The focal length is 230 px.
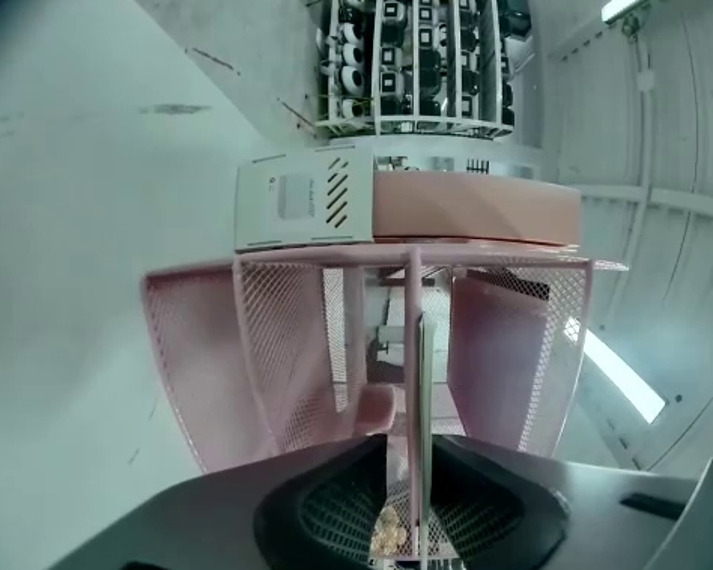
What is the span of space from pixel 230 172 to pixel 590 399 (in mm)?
2851

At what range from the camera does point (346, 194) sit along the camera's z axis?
0.184 metres

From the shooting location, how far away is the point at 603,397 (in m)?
1.131

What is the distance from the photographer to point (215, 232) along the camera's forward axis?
0.186 m

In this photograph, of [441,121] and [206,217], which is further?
[441,121]

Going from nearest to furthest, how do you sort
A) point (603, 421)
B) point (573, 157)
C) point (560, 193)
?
point (560, 193) → point (603, 421) → point (573, 157)

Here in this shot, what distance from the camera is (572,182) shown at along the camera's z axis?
1831 millimetres

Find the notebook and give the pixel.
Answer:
[426,406]

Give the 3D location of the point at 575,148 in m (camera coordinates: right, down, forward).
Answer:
(2.345, -1.729, 1.706)

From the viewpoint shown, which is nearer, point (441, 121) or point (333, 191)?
point (333, 191)

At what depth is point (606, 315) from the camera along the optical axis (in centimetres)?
128.6

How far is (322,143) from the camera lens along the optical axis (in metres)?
2.505

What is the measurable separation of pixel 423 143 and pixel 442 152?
0.256 metres

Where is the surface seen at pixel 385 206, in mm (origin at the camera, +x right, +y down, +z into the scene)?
(23, -65, 187)

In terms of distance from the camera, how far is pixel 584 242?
5.501 feet

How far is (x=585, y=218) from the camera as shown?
164.7cm

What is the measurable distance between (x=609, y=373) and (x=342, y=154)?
2.039m

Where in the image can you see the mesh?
(288, 363)

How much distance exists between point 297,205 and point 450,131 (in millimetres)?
2978
